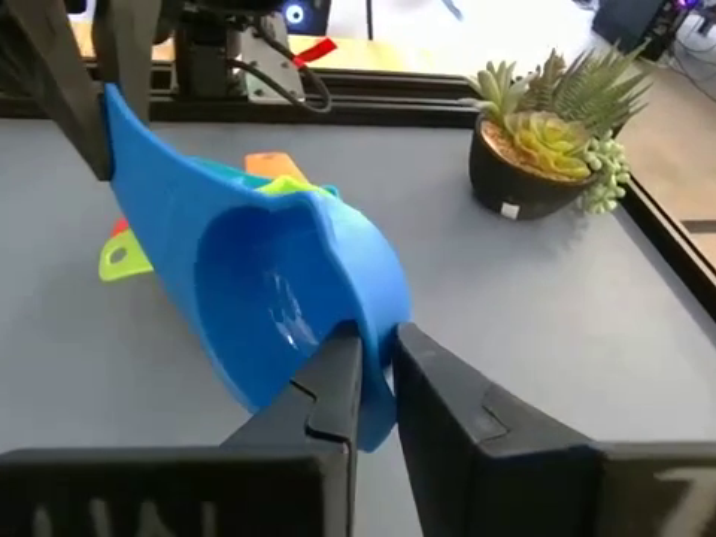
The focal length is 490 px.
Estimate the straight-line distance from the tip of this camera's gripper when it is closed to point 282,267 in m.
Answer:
0.04

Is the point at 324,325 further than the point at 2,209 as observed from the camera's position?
No

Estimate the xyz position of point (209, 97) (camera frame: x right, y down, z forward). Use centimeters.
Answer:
(-12.9, -14.8, 41.5)

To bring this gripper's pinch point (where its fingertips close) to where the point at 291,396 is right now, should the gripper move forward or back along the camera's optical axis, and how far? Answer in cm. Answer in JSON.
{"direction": "back", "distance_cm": 3.9}

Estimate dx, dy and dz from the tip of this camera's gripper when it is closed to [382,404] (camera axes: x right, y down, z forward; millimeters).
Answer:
(-2, 8, -13)

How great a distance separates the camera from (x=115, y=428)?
23.9 cm

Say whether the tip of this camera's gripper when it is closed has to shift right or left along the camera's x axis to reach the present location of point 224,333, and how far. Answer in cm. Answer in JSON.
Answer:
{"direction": "left", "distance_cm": 4.2}

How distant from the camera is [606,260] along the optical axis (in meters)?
0.39

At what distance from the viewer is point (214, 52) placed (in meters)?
0.39

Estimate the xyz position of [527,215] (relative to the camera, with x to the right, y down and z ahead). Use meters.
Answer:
(0.134, -0.042, 0.389)

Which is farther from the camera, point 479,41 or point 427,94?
point 479,41

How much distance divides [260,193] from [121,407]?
19.4 cm

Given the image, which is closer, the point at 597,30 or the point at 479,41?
the point at 479,41

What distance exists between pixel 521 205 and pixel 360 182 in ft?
0.42

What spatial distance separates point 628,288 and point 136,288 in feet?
1.15

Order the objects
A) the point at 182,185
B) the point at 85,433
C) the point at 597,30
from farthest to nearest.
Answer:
the point at 597,30, the point at 85,433, the point at 182,185

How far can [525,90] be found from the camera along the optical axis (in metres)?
0.38

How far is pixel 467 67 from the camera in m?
0.56

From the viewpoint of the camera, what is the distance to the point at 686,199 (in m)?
1.97

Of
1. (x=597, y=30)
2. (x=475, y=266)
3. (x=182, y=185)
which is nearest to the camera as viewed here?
(x=182, y=185)

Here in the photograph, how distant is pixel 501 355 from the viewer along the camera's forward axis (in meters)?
0.31

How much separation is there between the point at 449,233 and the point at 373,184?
0.250ft

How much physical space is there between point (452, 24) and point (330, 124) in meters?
2.61

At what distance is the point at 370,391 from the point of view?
0.10 m

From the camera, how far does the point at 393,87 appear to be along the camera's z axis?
0.48 m

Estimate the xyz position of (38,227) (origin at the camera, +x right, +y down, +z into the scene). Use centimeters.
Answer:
(-21.5, -2.7, 31.6)
